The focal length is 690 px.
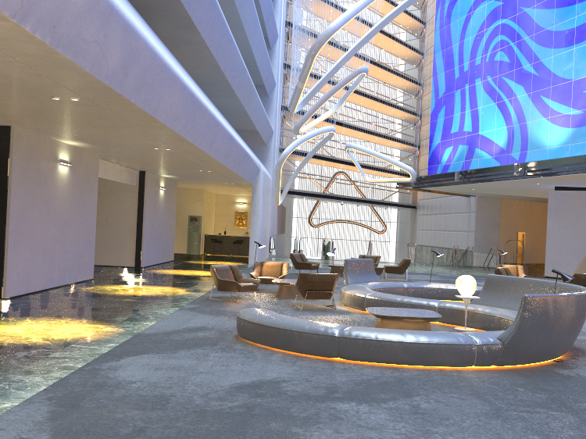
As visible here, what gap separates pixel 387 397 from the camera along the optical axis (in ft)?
23.2

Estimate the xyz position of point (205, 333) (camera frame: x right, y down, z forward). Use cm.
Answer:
(-134, 175, 1071)

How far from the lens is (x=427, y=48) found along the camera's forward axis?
2245 inches

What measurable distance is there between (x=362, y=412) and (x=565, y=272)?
86.2ft

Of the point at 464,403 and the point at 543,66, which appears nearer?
the point at 464,403

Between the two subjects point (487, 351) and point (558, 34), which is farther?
point (558, 34)

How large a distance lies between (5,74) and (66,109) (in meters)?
2.66

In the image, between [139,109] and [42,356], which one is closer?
[42,356]

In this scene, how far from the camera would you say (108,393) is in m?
6.77

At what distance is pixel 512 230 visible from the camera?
147 feet

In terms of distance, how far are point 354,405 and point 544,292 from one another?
21.0 ft

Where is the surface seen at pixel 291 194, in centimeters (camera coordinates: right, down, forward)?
(-7, -155, 4375)

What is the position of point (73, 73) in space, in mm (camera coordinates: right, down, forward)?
(-2687, -1787, 8619)

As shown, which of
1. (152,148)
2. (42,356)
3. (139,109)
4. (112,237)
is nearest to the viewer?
(42,356)

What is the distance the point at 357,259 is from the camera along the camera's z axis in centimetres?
1716

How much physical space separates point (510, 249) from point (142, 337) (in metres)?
38.3

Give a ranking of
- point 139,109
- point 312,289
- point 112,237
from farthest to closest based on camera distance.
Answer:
1. point 112,237
2. point 312,289
3. point 139,109

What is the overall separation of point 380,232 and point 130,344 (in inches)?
1982

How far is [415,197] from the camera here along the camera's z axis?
58.0 meters

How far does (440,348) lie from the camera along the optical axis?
28.2ft

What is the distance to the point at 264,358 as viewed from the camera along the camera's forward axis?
885cm

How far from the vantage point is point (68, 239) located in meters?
17.2

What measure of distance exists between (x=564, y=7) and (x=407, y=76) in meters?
28.1
